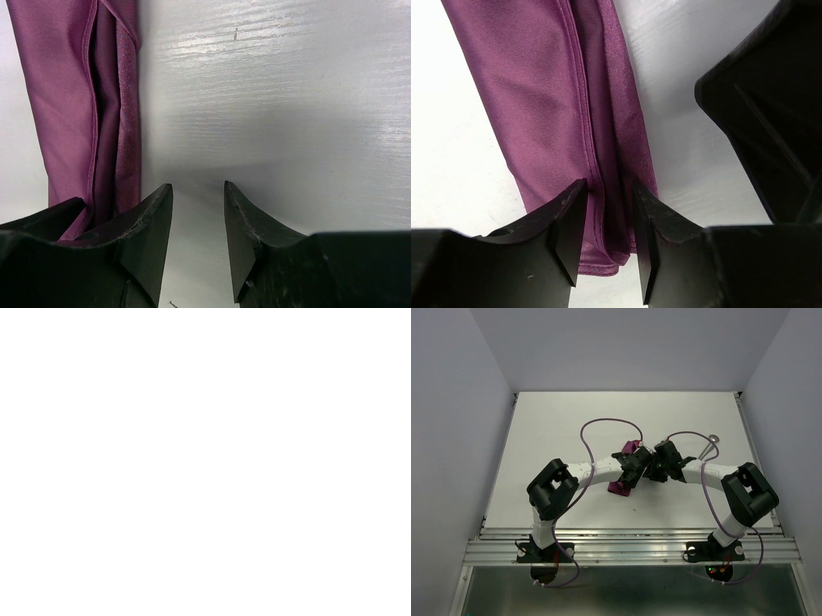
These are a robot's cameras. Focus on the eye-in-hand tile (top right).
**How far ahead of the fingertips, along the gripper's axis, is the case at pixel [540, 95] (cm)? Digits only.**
3.7

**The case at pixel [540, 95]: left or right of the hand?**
left

